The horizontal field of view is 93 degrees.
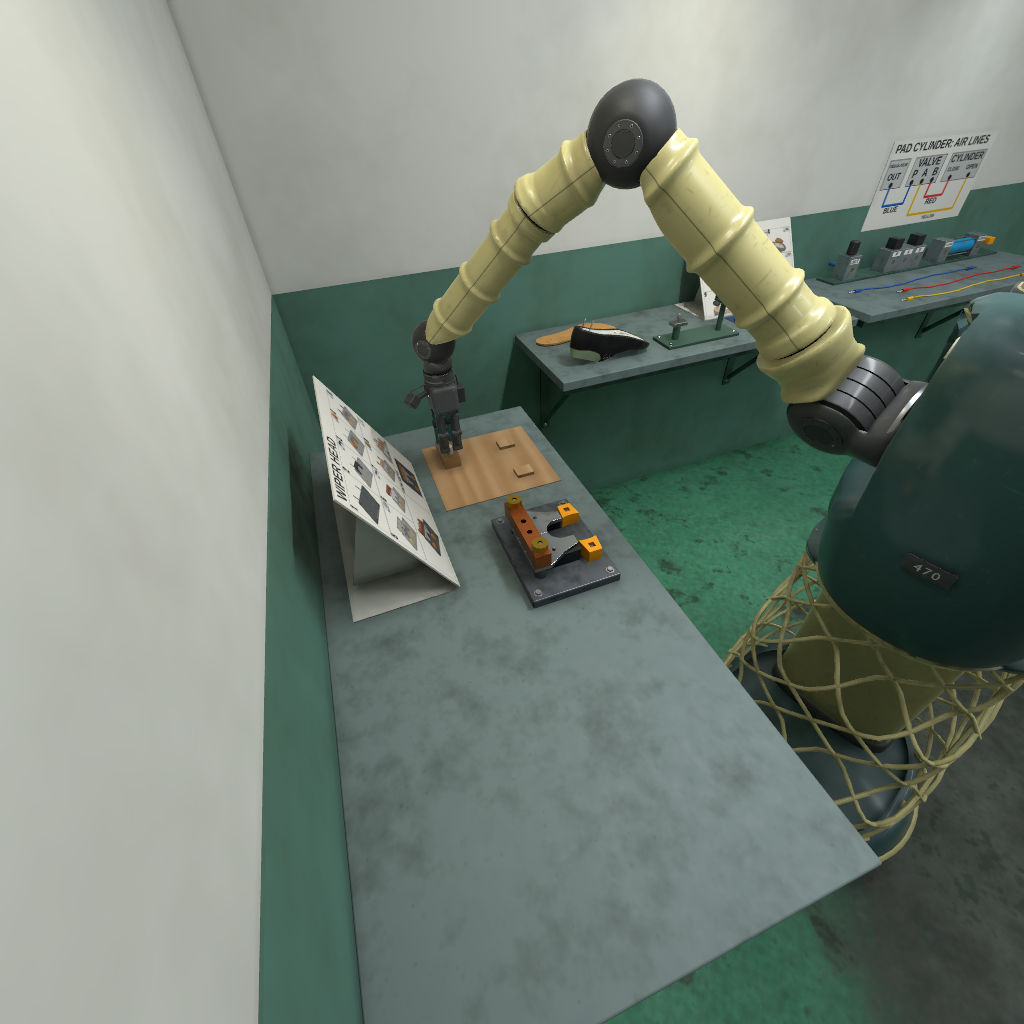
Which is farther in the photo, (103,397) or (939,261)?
(939,261)

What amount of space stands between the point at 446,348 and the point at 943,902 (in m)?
1.745

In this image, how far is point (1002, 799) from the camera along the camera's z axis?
4.370 feet

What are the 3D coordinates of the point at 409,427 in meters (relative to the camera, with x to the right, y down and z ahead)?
(-0.390, -0.322, 1.842)

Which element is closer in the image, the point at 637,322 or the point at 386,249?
the point at 386,249

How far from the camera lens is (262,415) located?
825mm

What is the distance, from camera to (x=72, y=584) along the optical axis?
0.248 meters

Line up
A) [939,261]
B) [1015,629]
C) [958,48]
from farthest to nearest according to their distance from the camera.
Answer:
[939,261], [958,48], [1015,629]

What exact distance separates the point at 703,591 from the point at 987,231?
222.9 centimetres

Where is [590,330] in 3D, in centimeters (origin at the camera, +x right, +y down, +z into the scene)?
(24.2, -56.0, 149.4)

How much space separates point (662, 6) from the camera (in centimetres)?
132.6

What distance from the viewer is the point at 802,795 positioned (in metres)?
0.607

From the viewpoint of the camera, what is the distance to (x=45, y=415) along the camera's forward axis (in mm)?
264

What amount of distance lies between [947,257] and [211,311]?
2.941m

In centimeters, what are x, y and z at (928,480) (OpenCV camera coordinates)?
(54.5, -4.1, 63.3)

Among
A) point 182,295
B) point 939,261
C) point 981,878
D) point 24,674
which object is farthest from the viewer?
point 939,261

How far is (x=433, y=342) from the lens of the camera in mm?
928

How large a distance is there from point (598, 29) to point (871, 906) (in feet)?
7.726

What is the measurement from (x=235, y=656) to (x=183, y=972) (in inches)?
8.76

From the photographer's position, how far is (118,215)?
443 millimetres

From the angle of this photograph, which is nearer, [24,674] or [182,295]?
[24,674]

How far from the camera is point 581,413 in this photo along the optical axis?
209.0 centimetres

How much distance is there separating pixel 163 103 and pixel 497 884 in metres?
1.187
